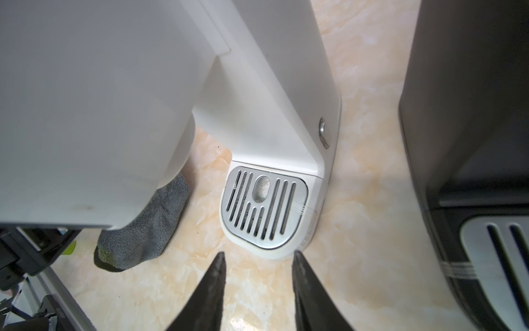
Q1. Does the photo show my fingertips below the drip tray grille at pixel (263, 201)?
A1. Yes

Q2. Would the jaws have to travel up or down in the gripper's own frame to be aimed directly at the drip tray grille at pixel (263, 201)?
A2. Down

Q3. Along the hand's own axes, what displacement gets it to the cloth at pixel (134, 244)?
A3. 17.2 cm left, 12.5 cm down and 11.5 cm forward

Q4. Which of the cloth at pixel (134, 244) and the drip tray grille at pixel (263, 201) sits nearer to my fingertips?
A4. The drip tray grille

